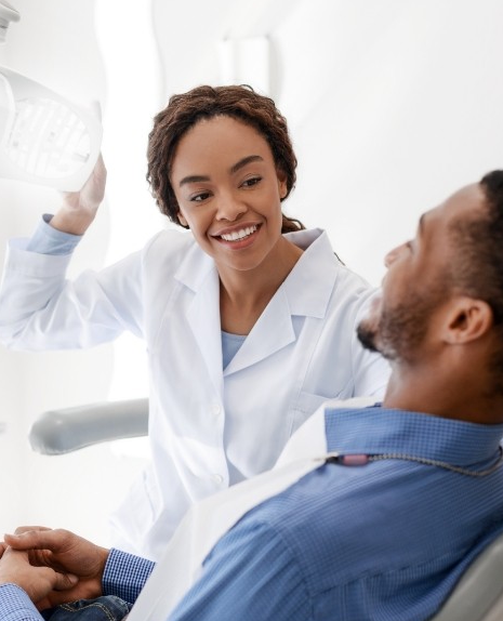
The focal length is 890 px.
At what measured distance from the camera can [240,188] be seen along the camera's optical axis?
57.1 inches

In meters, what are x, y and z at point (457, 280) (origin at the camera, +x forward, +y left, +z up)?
(0.88, -0.20, 0.03)

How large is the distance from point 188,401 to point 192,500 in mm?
176

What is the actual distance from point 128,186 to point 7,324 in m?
0.81

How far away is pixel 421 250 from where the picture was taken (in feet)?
3.05

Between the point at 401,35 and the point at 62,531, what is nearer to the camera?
the point at 62,531

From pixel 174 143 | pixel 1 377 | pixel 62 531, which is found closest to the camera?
pixel 62 531

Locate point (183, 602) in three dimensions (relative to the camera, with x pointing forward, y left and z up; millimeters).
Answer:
(889, 68, -290)

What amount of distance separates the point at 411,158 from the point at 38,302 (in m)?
0.95

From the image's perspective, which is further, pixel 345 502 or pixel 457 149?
pixel 457 149

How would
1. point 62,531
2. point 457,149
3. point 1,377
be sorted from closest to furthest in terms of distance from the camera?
point 62,531 → point 457,149 → point 1,377

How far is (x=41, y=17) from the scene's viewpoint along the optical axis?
2495 millimetres

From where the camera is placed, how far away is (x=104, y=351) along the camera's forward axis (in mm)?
2594

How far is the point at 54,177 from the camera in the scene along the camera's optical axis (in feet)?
5.12

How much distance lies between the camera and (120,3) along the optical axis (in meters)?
2.35

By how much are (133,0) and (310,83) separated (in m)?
0.52

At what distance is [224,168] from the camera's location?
4.68 feet

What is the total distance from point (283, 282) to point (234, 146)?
24cm

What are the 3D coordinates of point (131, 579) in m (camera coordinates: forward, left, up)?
(1.24, 0.17, -0.37)

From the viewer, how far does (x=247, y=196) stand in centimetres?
144

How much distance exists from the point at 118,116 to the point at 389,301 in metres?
1.62

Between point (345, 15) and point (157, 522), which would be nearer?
point (157, 522)

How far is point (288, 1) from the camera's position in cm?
221
